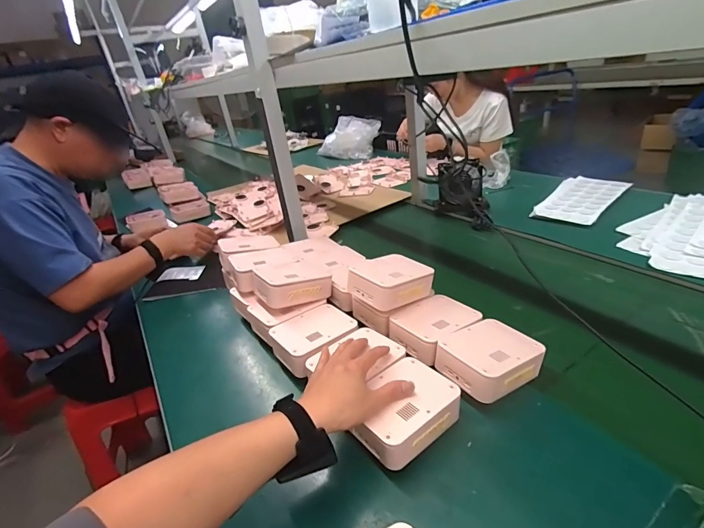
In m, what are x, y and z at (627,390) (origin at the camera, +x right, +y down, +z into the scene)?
(0.365, 0.167, 0.497)

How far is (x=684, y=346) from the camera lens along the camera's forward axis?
0.547m

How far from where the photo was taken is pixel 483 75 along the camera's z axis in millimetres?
1420

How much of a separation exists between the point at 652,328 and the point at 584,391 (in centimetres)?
19.6

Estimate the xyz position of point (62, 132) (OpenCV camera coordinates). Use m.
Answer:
(-0.642, -0.292, 0.832)

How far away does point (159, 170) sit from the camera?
5.881ft

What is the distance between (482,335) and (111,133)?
95.7cm

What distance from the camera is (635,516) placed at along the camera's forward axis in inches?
14.31

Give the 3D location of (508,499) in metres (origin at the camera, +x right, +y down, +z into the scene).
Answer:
(0.168, 0.251, 0.401)

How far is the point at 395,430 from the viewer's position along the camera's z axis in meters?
0.428

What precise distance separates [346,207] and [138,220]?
0.775m

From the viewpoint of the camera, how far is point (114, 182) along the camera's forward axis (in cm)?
199.5

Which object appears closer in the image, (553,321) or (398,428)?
(398,428)

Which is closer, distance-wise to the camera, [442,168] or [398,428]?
[398,428]

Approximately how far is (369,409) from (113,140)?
91.9 centimetres

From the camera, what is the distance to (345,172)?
160.2 cm

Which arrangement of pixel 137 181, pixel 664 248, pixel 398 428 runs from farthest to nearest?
pixel 137 181 > pixel 664 248 > pixel 398 428

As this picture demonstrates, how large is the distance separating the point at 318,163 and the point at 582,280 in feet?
5.317

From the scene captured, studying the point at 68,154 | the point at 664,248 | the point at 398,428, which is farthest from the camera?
the point at 68,154

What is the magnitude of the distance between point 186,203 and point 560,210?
1.225m

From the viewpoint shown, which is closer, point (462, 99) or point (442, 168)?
point (442, 168)

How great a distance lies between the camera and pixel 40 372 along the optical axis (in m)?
0.926

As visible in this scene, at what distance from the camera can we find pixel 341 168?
1650 millimetres
